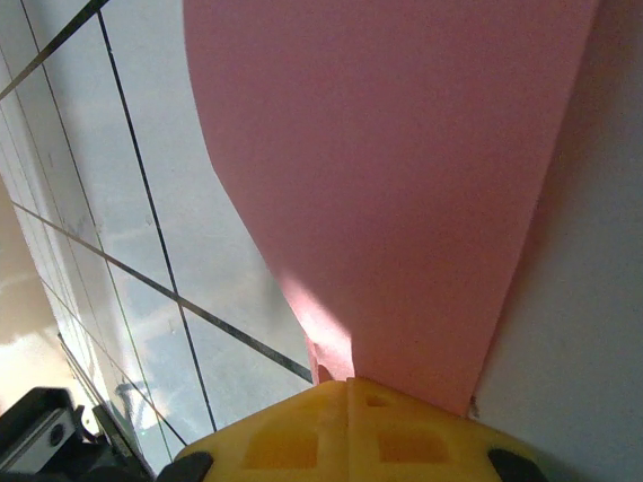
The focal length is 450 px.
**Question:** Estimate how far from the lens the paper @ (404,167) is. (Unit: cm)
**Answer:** 6.6 centimeters

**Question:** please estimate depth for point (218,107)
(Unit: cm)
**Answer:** 10.1 centimeters

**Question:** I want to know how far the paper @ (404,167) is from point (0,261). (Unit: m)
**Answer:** 0.691 meters

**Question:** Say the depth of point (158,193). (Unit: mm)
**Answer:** 148 millimeters

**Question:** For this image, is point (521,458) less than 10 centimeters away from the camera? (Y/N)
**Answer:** Y

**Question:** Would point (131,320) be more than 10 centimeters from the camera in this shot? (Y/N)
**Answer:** Y

